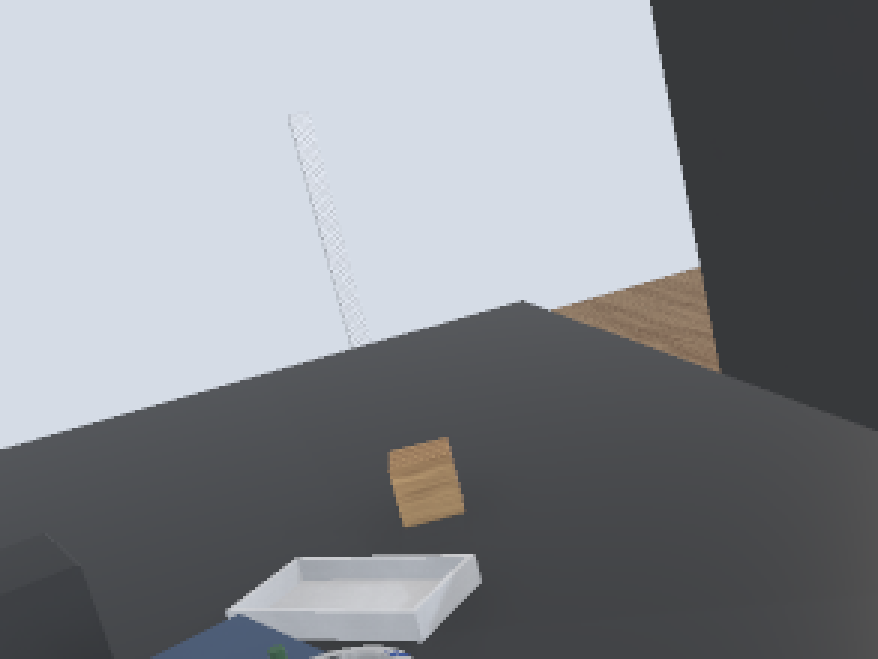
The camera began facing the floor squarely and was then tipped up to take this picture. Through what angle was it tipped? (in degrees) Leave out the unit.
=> 79
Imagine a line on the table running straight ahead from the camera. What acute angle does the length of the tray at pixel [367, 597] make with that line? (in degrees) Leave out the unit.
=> 58
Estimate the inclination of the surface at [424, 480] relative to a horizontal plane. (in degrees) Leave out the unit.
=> 89
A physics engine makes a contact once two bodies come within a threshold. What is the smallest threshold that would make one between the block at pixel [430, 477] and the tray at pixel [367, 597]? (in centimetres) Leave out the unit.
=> 7
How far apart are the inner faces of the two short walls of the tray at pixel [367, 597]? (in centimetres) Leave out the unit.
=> 10
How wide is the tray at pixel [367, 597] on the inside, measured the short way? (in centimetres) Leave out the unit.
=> 5
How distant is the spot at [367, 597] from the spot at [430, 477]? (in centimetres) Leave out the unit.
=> 11
